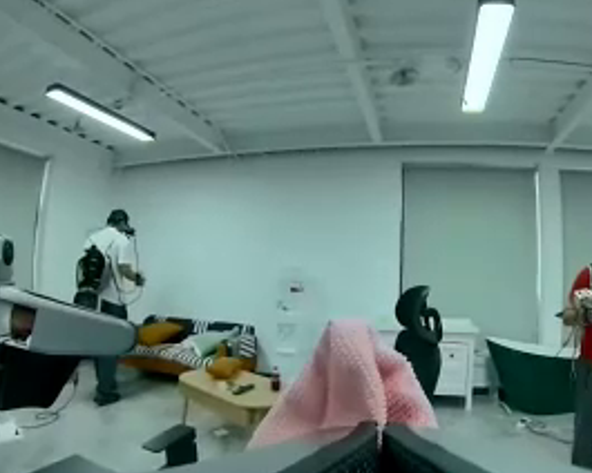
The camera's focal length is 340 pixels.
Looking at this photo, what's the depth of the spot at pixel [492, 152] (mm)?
3245 mm
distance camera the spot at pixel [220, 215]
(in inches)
165.0 in
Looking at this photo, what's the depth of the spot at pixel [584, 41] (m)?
1.635 m
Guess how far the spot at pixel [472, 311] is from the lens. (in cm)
318.7 cm
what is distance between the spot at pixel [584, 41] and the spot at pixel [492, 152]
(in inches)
66.7 in
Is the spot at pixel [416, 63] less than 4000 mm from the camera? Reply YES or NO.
YES
